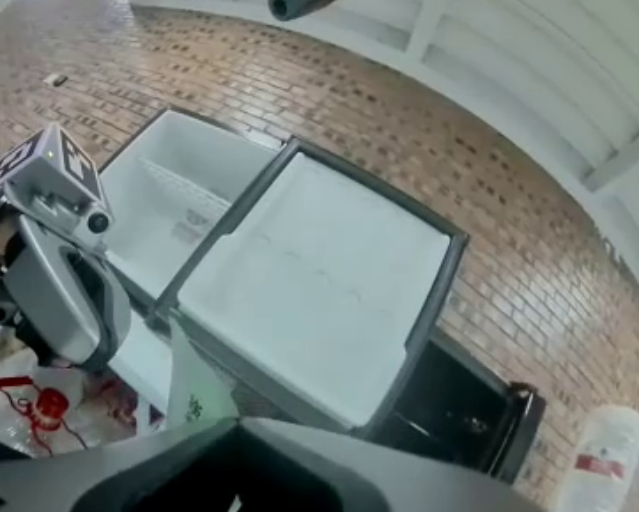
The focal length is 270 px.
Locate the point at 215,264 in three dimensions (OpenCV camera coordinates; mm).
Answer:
(-164, 13, 403)

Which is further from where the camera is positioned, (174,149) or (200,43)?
(200,43)

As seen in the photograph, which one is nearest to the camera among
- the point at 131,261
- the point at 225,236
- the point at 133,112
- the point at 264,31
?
the point at 225,236

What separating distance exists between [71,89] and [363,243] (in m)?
2.139

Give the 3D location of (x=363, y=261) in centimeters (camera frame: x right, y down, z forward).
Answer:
(7.4, 0.8, 46.0)

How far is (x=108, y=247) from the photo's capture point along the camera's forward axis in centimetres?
59.7

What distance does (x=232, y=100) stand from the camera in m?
1.194

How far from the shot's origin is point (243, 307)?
39.5 centimetres

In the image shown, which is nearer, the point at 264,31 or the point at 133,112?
the point at 133,112

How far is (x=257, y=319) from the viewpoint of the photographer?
1.285 feet

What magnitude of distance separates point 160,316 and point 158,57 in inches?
73.01

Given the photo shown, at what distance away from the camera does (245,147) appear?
59.6 centimetres

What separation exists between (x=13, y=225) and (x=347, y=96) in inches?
57.31

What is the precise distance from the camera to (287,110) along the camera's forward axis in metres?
1.193

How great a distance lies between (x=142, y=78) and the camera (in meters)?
1.233

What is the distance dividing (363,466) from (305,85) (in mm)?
1535

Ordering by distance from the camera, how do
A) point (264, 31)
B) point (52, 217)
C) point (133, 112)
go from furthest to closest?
point (264, 31) > point (133, 112) > point (52, 217)

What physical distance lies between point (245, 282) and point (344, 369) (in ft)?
0.659

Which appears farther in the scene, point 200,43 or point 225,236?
point 200,43

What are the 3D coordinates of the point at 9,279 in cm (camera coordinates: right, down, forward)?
(-18.6, 1.0, 9.4)

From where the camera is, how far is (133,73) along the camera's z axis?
125.5 cm

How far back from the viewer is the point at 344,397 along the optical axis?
0.359m

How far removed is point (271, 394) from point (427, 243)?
0.364 meters
